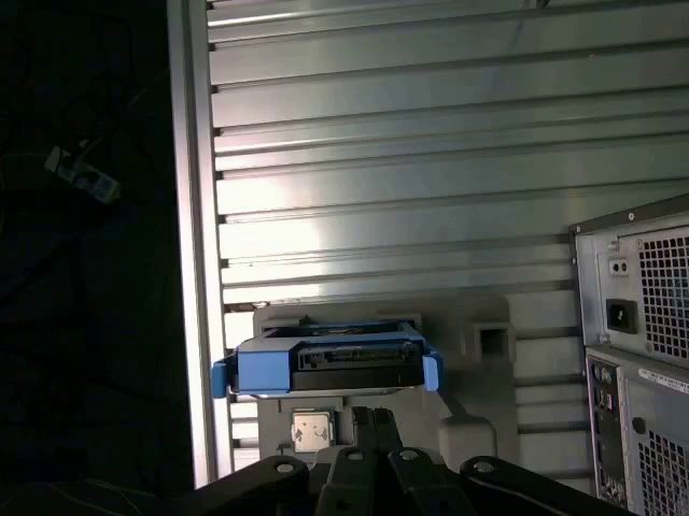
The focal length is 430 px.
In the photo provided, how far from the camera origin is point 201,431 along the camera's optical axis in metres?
0.374

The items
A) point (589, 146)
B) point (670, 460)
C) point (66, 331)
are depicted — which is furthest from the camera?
point (66, 331)

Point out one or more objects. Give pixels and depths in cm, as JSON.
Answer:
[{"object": "small square chip", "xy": [310, 431], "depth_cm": 34.9}, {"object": "fixture", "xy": [474, 429], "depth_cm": 22.0}, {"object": "disk", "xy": [324, 367], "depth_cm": 21.5}]

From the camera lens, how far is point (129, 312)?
1.233m

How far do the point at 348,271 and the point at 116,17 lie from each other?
1363 millimetres

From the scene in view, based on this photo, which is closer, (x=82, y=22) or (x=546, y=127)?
(x=546, y=127)

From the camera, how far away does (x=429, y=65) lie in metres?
0.374

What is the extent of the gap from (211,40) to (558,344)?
0.409m

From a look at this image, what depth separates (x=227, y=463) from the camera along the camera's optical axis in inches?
14.65

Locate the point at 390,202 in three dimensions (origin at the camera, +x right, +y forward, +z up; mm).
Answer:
(40, 372, 53)

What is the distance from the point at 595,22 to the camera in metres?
0.366

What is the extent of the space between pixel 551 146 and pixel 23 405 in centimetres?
151.9

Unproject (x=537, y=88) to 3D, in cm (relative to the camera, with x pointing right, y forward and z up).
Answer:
(16.8, 36.7, 15.3)

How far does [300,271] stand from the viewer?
375 millimetres

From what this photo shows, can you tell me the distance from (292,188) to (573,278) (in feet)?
0.834

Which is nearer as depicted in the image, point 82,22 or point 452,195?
point 452,195

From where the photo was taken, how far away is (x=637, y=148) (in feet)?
1.183

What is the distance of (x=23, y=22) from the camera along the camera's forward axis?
4.218 feet
